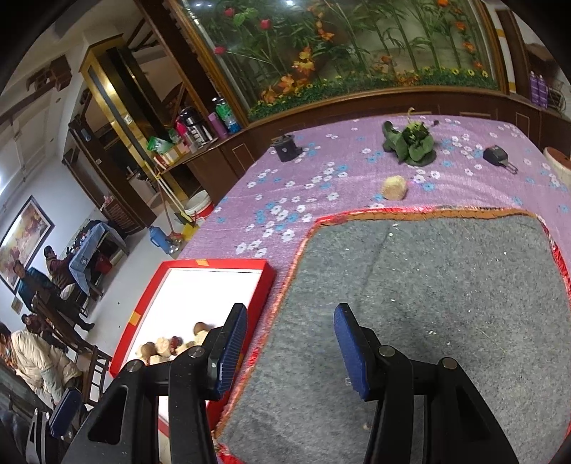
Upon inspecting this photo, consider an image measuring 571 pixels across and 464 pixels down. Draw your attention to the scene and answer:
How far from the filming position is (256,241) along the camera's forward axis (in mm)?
386

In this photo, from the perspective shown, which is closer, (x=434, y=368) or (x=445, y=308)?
(x=434, y=368)

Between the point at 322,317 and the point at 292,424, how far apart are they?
0.400ft

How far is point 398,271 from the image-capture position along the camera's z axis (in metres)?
0.233

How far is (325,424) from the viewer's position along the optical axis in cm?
15.7

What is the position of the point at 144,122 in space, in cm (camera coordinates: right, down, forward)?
(-138.2, -127.9, 151.2)

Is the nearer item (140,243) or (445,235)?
(445,235)

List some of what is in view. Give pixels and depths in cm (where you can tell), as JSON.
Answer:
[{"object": "red-rimmed white tray", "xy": [263, 285], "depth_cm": 28.1}, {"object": "grey mat", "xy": [428, 303], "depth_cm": 19.3}, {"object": "purple flowered cloth", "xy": [314, 172], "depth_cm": 47.3}, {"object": "pale round fruit", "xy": [393, 187], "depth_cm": 29.6}, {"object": "black clip", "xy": [497, 156]}]

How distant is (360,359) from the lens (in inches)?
2.89

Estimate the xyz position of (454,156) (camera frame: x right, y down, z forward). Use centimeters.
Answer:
(34.5, -20.0, 32.2)

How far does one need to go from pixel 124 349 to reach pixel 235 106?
1.545 meters

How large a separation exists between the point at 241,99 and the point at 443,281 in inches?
64.01

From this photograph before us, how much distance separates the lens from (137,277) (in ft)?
7.274

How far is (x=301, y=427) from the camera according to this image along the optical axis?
16.2cm

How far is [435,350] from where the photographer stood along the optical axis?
16.0 cm

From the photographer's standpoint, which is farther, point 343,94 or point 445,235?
point 343,94

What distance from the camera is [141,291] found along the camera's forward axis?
1.973 m

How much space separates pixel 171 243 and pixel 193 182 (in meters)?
0.691
